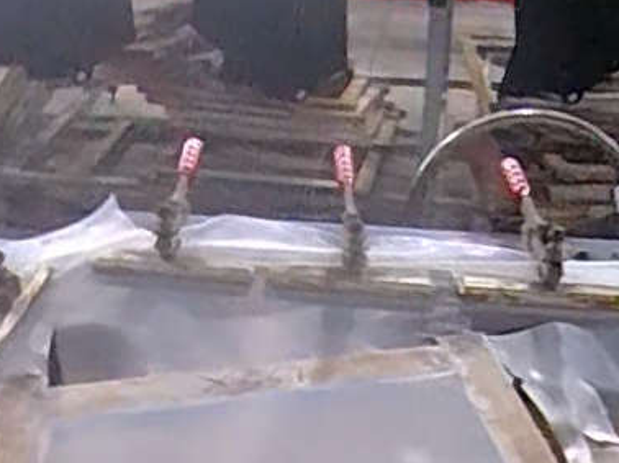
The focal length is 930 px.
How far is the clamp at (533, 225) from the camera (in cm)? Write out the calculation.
Endpoints: (503, 157), (558, 284)
Physical span ≈ 13.1 cm
Span in pixels = √((558 - 503)² + (284 - 157)²) = 138 px
Depth = focal length · physical span / span in pixels = 930 · 13.1 / 138 = 88.3 cm
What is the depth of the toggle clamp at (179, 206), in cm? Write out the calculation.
Endpoints: (193, 136), (161, 258)
Physical span ≈ 12.1 cm
Span in pixels = √((193 - 161)² + (258 - 136)²) = 126 px
Depth = focal length · physical span / span in pixels = 930 · 12.1 / 126 = 89.3 cm
